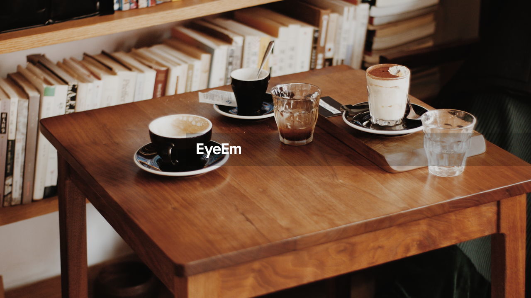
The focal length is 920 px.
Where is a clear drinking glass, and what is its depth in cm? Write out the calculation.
Location: (447, 140)
Edges: (444, 176), (449, 109)
Size in the image = sqrt((449 - 444)**2 + (176 - 109)**2) = 67 px
Real size ~ 9.2 cm
Distance from the camera = focal length * real size / size in the image = 920 * 9.2 / 67 = 126.3 cm
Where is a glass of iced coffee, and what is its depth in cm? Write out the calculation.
Location: (295, 112)
Edges: (295, 83), (296, 145)
Size in the image = sqrt((296 - 295)**2 + (145 - 83)**2) = 62 px
Real size ~ 9.1 cm
Distance from the camera = focal length * real size / size in the image = 920 * 9.1 / 62 = 135.0 cm
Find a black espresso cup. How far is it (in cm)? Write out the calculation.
Location: (180, 139)
Edges: (151, 139), (210, 139)
Size in the image = 210 - 151 = 59 px
Real size ~ 8.1 cm
Distance from the camera = focal length * real size / size in the image = 920 * 8.1 / 59 = 126.3 cm
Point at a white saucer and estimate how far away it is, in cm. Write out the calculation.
Location: (153, 166)
Edges: (132, 158), (226, 161)
Size in the image = sqrt((226 - 132)**2 + (161 - 158)**2) = 94 px
Real size ~ 13.0 cm
Distance from the camera = focal length * real size / size in the image = 920 * 13.0 / 94 = 127.2 cm
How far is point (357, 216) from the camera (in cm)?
115.9
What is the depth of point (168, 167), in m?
1.264
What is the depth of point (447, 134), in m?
1.237
